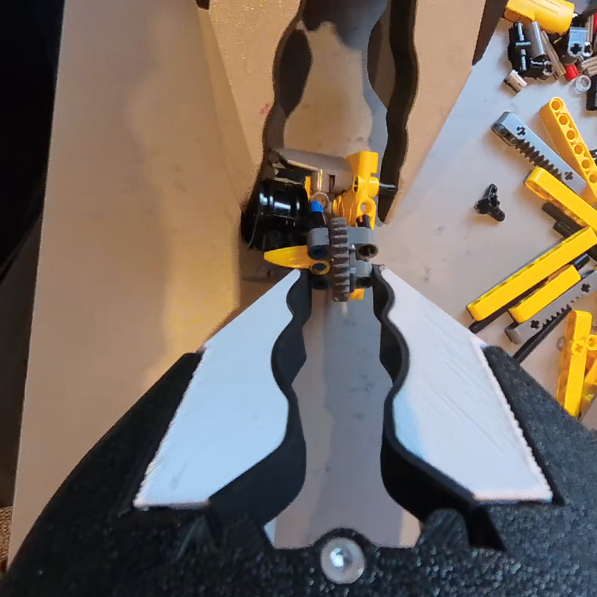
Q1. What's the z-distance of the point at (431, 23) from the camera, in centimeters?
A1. Approximately 12.2 cm

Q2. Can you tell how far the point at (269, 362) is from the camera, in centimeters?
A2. Approximately 9.2 cm

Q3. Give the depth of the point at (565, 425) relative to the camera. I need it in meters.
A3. Approximately 0.069 m

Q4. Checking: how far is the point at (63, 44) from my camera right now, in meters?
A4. Approximately 0.187 m

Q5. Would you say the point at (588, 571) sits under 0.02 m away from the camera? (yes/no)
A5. No

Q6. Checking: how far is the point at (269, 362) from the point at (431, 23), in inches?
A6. Approximately 4.6 in

